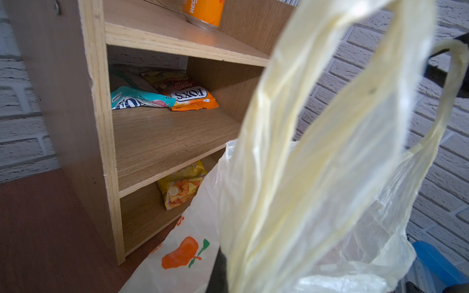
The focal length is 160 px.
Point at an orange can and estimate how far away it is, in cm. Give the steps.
Location: (202, 11)
Endpoints: (184, 15), (221, 15)
Size in pixels = 221 - 184 = 37 px
Physical size ≈ 6.1 cm
Distance = focal length * physical size / size in pixels = 160 * 6.1 / 37 = 26.4 cm
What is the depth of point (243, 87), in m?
0.390
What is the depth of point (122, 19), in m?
0.120
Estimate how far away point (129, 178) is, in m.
0.202
